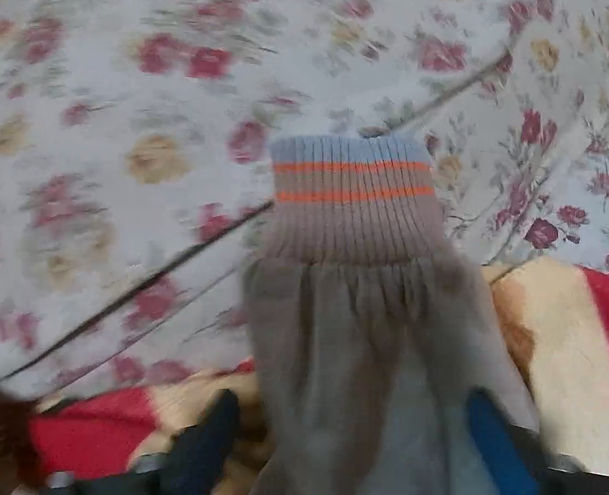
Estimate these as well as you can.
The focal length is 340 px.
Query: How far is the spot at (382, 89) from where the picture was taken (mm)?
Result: Approx. 140 millimetres
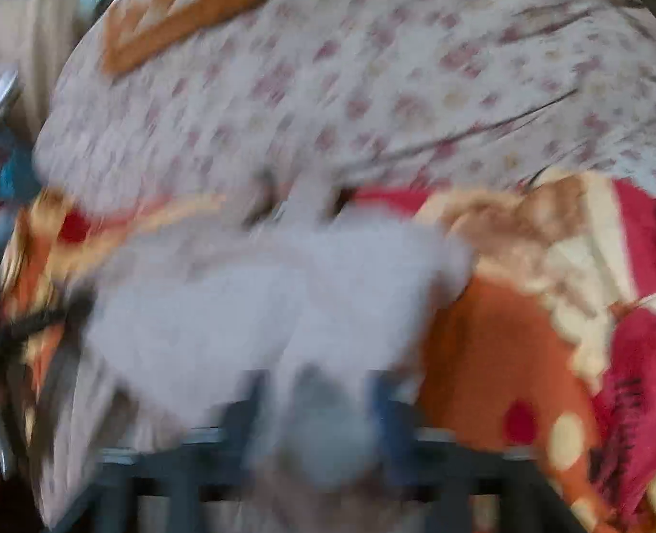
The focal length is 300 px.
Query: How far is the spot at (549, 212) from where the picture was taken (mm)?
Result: Approx. 239 millimetres
